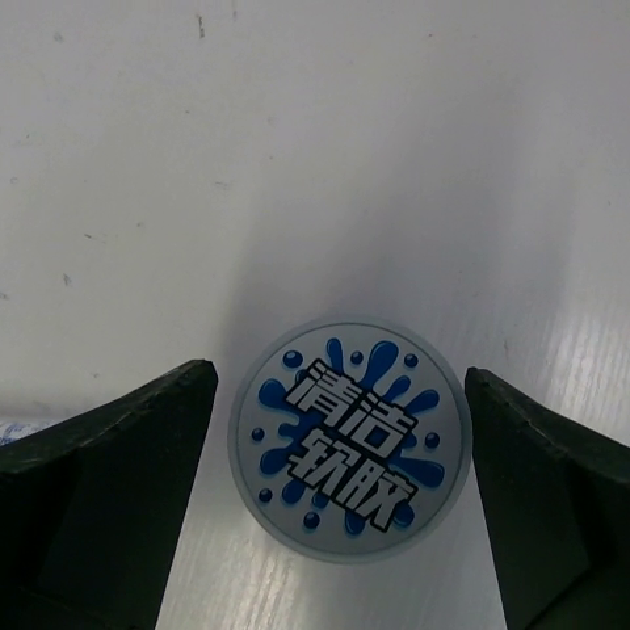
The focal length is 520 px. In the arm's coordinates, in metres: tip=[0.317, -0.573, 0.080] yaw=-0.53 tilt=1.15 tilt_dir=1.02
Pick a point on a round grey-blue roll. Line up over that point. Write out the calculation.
Round grey-blue roll: at (348, 440)
Going straight down, the gripper lands at: (336, 377)
Offset right in the picture ≈ 0.003 m
Offset up in the picture ≈ -0.018 m
Picture right, in the arm's axes = (cos(yaw), sin(yaw)) = (cos(-0.53), sin(-0.53)) = (0.863, -0.506)
Picture up, in the arm's axes = (-sin(yaw), cos(yaw)) = (0.506, 0.863)
Move = offset right × picture right + offset up × picture up = 0.003 × (0.863, -0.506) + (-0.018) × (0.506, 0.863) = (-0.007, -0.017) m
Target = tip + move = (0.317, -0.573) + (-0.007, -0.017) = (0.310, -0.590) m
Length of the move = √((-0.007)² + (-0.017)²) = 0.018 m
Lined up already (within 0.02 m)? 0.018 < 0.02, so yes
